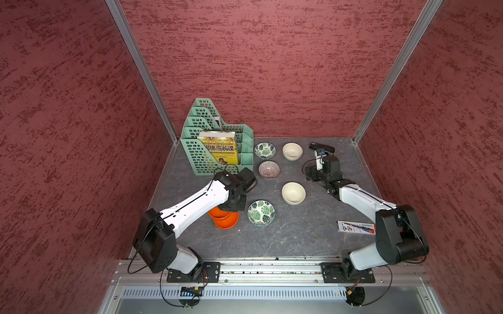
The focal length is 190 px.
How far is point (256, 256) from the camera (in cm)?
79.5
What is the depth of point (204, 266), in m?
0.761
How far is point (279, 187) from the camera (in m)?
1.004
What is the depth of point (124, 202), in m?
0.807
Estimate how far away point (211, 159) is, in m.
0.949
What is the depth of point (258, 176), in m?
1.042
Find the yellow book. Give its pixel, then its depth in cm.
(222, 145), 89.4 cm
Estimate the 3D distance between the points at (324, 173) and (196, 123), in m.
0.667
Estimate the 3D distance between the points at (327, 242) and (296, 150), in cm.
51.2
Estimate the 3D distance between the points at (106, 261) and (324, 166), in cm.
89.1
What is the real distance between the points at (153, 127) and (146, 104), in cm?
12.6
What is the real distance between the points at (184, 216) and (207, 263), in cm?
42.9
